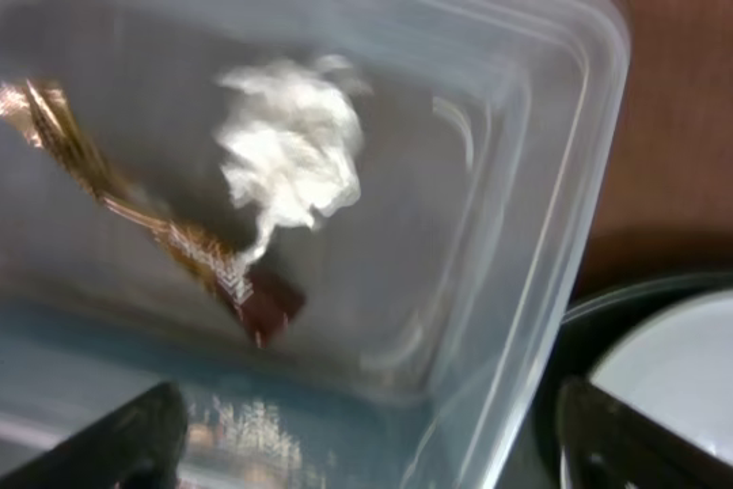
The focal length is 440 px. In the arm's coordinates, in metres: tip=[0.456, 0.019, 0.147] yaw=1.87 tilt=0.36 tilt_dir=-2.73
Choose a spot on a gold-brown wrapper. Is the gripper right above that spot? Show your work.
Gold-brown wrapper: at (29, 103)
Where the gripper would land: (384, 279)
Offset right in the picture ≈ -0.175 m
Offset up in the picture ≈ 0.090 m
Picture right, in the arm's axes = (cos(yaw), sin(yaw)) = (cos(1.87), sin(1.87)) = (-0.295, 0.956)
Picture up, in the arm's axes = (-sin(yaw), cos(yaw)) = (-0.956, -0.295)
Move = offset right × picture right + offset up × picture up = -0.175 × (-0.295, 0.956) + 0.090 × (-0.956, -0.295) = (-0.034, -0.194) m
Goal = tip + move = (0.456, 0.019) + (-0.034, -0.194) = (0.422, -0.175) m
Length of the move = √((-0.034)² + (-0.194)²) = 0.197 m
Lined up (within 0.02 m)? 0.197 ≥ 0.02, so no
